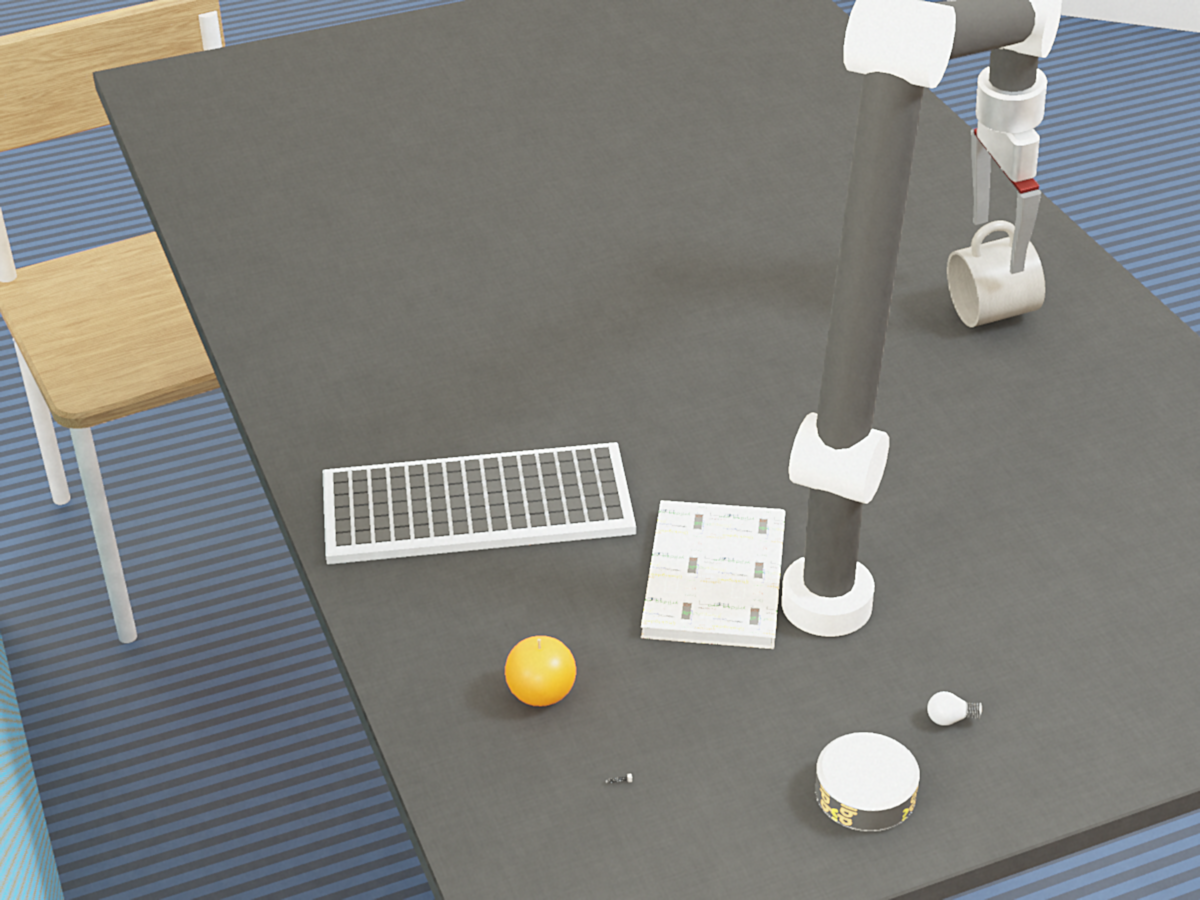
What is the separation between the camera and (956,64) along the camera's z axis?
4.537m

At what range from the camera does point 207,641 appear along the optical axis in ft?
10.214

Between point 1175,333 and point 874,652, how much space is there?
624 millimetres

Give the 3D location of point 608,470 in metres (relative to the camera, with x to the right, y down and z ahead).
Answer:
(0.009, 0.021, 1.987)

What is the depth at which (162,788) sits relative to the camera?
287.9 cm

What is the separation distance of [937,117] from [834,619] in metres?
0.979

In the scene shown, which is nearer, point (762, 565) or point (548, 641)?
point (548, 641)

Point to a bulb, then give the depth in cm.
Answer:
(951, 709), 171.9 cm

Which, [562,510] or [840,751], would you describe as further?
[562,510]

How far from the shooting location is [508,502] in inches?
76.78

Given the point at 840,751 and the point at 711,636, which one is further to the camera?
the point at 711,636

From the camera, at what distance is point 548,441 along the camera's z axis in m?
2.051

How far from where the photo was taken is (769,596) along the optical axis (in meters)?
1.845

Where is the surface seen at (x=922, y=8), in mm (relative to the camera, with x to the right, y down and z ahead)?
(248, -340, 1518)

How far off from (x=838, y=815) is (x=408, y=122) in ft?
4.128

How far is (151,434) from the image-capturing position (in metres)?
3.520

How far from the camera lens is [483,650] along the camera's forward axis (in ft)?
5.956

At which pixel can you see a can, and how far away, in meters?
[867, 781], 1.642 meters

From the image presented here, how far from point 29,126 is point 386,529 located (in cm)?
135.4
